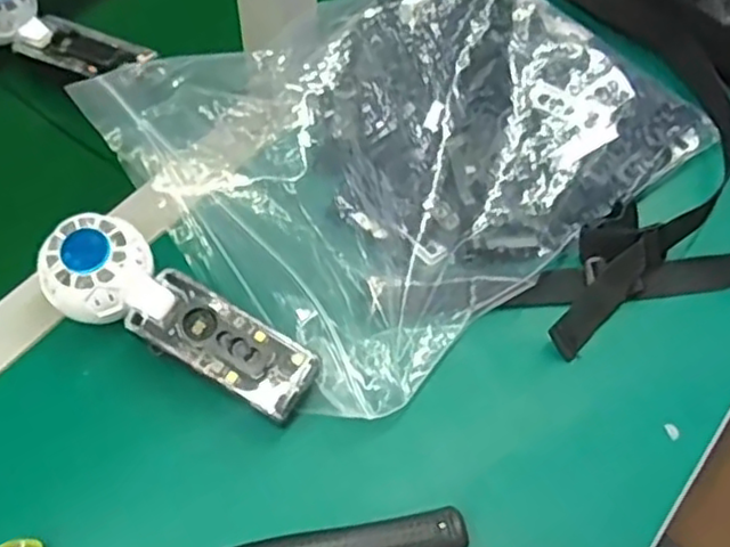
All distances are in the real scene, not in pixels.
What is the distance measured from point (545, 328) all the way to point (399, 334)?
0.302 feet

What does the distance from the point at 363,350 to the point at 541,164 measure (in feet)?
0.546

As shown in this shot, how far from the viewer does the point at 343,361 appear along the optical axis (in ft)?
1.418

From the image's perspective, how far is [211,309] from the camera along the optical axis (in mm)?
416

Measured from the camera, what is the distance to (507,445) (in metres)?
0.429

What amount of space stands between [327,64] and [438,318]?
0.547 ft

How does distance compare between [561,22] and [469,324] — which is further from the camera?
[561,22]

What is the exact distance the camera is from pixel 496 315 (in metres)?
0.472

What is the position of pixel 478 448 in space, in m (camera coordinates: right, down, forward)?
(0.065, 0.101, 0.429)

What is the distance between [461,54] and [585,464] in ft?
0.943

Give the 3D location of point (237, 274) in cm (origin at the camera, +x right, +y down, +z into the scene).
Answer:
(-7.7, 0.1, 44.7)

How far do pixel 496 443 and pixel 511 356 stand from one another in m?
0.057

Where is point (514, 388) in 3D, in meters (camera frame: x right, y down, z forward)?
(0.088, 0.069, 0.445)

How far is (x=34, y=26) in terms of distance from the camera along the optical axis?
56.6 centimetres

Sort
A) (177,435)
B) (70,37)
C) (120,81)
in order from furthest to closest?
(70,37) → (120,81) → (177,435)

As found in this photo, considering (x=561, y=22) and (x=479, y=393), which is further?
(x=561, y=22)

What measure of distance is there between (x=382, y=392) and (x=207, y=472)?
108mm

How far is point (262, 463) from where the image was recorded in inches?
16.28

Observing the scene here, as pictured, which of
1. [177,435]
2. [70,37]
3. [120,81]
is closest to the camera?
[177,435]

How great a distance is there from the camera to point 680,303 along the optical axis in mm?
491

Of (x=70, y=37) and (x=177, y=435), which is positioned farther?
(x=70, y=37)

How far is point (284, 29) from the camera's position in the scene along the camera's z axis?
0.498 meters

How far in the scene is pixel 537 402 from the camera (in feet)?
1.447
